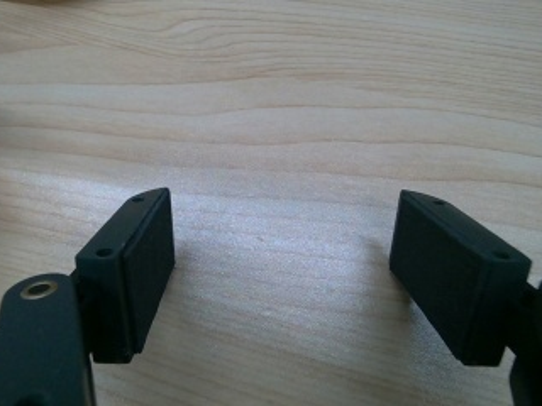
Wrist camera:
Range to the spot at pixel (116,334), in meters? 0.065
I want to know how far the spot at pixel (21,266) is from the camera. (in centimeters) 10.0
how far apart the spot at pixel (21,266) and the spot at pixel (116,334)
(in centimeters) 5.5
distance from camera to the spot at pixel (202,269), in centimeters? 10.1
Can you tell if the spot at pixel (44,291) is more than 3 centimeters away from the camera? Yes
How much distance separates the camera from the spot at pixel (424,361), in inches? 3.6
